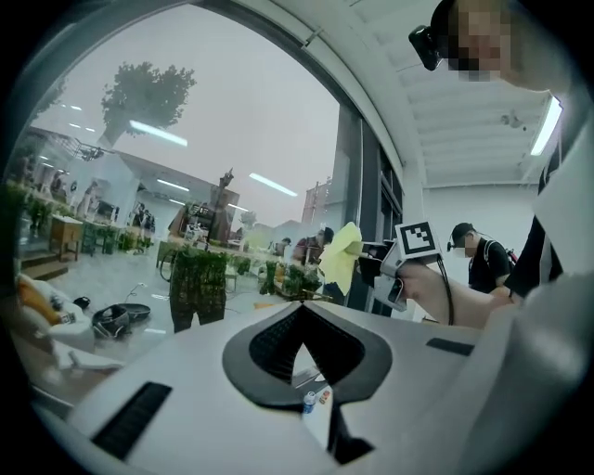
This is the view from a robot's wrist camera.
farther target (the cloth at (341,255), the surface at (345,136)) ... surface at (345,136)
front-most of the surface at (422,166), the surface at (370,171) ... surface at (370,171)
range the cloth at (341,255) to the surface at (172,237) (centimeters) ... 57.9
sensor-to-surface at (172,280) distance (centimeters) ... 39.9
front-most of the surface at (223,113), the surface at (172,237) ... surface at (172,237)
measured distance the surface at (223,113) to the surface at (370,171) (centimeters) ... 96.2
